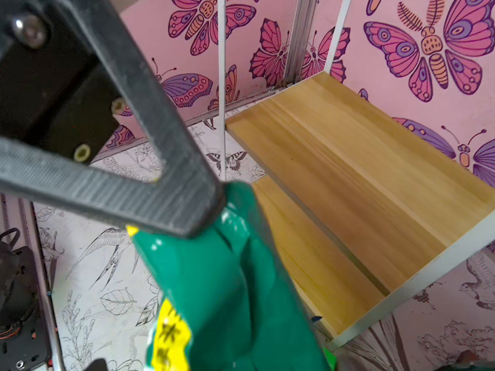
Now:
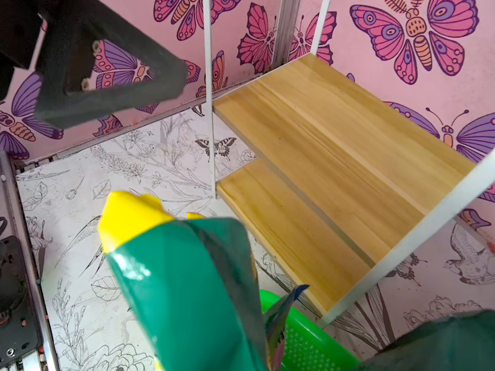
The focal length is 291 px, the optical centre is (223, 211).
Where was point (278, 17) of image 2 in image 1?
[291, 32]
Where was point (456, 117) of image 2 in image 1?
[473, 136]
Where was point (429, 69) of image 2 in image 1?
[445, 87]
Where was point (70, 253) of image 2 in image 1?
[81, 265]
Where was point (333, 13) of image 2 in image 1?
[347, 29]
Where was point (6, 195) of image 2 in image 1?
[21, 205]
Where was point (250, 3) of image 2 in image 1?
[263, 18]
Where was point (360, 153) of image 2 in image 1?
[374, 175]
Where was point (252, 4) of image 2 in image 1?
[265, 20]
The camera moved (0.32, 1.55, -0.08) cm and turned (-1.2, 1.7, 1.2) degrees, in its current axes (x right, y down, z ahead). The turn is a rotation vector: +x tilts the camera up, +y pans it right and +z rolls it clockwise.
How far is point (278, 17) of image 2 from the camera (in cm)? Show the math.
Match in image 1: (291, 32)
Lens distortion: small, but non-square pixels can throw off triangulation
Depth by eye ≈ 74.2 cm
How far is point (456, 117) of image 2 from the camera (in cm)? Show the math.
Match in image 1: (473, 136)
Lens distortion: small, but non-square pixels can throw off triangulation
Depth by eye ≈ 52.5 cm
